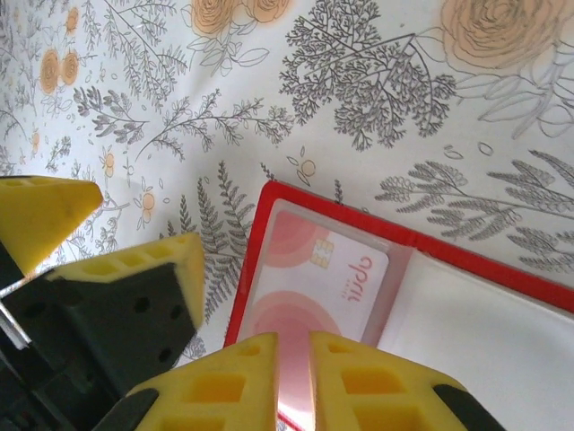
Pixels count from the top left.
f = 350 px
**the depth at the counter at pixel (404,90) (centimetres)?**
The counter at pixel (404,90) sits about 13.6 cm away.

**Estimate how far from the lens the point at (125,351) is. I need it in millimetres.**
About 117 mm.

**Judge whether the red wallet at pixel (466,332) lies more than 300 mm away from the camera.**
nope

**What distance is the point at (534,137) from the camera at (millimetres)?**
Its depth is about 113 mm.

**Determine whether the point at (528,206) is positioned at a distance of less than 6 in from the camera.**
yep

